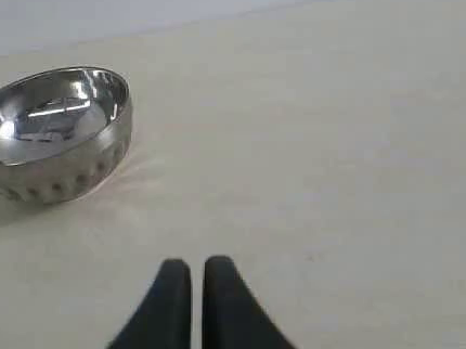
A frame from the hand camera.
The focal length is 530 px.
Question: Where's the steel bowl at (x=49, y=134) relative to the claw, left or right?
Answer: left

Question: How far forward until the jaws are level with the steel bowl?
Answer: about 0.340 metres

